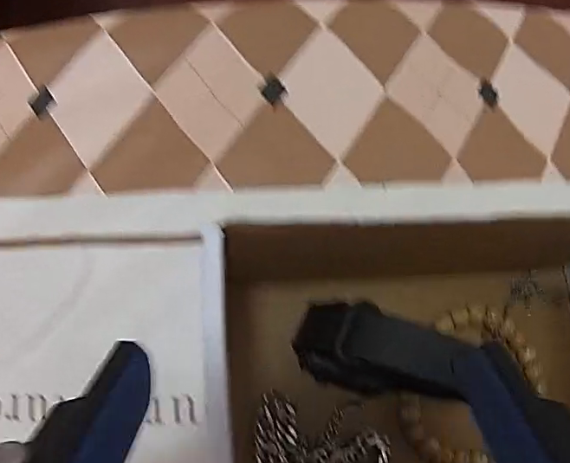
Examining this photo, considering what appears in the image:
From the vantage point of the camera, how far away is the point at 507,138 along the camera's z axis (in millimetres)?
268

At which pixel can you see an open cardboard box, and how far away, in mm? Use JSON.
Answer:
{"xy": [390, 251], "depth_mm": 199}

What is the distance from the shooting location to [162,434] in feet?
0.677

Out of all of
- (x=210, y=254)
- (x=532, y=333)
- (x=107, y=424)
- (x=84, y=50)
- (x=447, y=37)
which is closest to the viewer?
(x=107, y=424)

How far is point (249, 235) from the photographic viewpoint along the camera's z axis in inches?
6.86

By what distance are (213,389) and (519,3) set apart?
104.0cm

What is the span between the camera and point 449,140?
26.3 cm

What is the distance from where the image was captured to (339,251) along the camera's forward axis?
19.5 cm

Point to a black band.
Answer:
[355, 342]

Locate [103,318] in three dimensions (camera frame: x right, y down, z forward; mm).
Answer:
(-79, 38, 219)

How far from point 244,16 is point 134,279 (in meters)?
0.154

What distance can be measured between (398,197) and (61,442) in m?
0.202

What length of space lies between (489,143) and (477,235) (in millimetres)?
98

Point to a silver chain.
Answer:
(320,446)

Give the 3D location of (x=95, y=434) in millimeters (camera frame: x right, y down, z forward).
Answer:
(-32, 35, 82)

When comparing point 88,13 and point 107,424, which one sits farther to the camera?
point 88,13

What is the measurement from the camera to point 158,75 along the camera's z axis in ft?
0.849

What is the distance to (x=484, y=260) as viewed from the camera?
0.726ft

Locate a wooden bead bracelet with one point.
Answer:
[511,346]

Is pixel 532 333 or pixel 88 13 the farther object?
pixel 88 13

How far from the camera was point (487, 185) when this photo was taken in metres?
0.258
